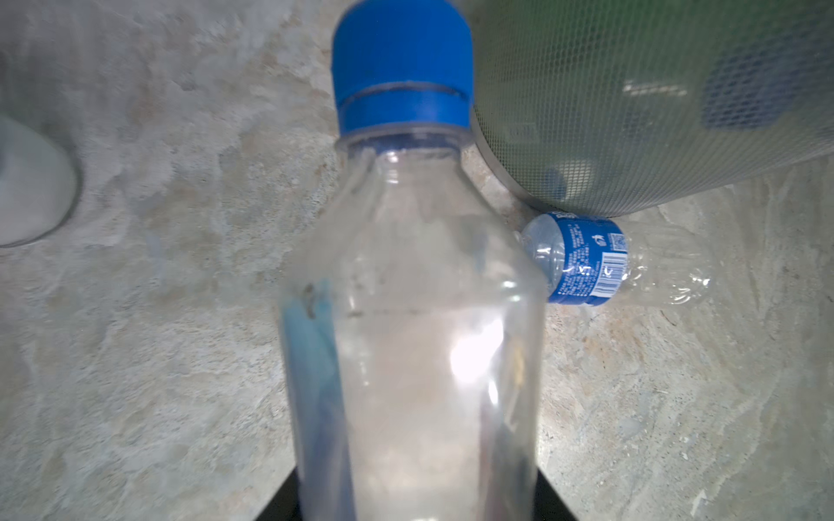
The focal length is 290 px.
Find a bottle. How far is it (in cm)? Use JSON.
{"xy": [632, 263], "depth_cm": 19.5}
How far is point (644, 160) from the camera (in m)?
0.167
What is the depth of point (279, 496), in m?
0.064
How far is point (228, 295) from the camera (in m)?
0.223
